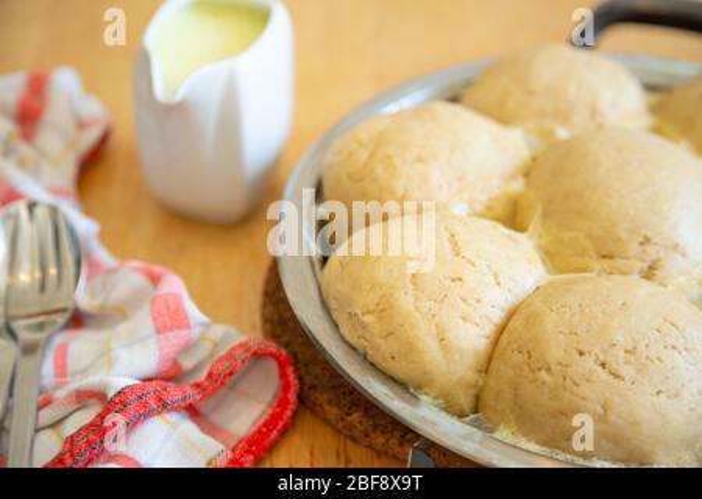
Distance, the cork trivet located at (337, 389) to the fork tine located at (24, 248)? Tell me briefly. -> Roughly 178 mm.
